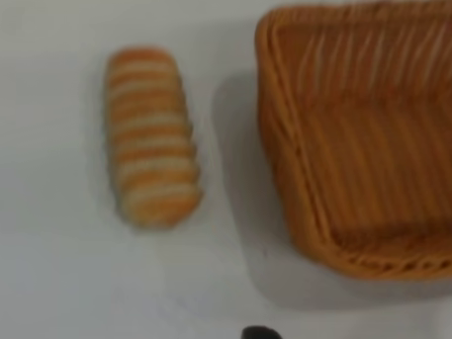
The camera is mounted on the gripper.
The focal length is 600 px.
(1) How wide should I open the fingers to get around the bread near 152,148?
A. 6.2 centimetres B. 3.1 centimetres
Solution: A
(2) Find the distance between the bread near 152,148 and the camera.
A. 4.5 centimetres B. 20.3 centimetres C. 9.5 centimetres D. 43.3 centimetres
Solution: D
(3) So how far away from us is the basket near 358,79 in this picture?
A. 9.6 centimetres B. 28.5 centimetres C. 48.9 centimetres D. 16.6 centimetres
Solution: C
